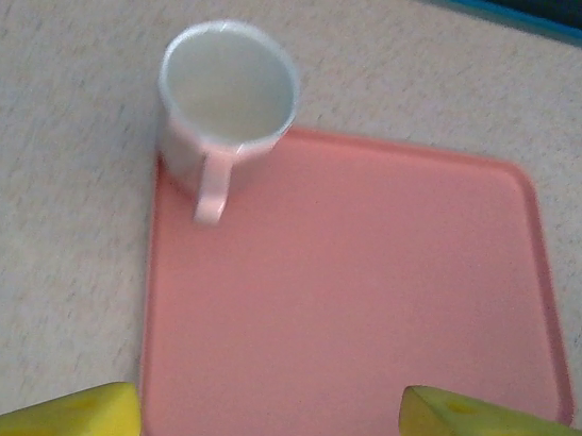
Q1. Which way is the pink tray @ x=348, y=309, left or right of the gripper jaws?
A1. right

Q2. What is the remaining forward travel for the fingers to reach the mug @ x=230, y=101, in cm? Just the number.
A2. 21.0

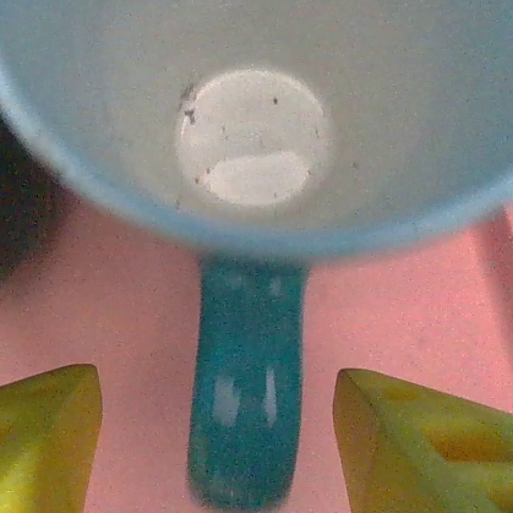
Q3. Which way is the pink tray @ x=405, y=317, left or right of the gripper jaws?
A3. right

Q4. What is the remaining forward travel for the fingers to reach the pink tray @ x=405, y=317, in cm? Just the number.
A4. 5.1

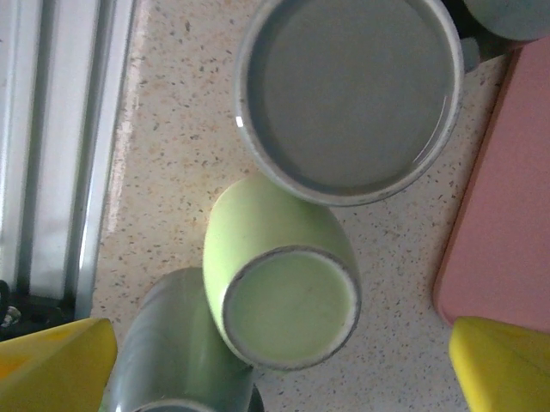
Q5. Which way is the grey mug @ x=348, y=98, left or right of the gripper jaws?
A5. right

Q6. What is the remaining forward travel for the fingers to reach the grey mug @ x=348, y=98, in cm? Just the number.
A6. 4.5

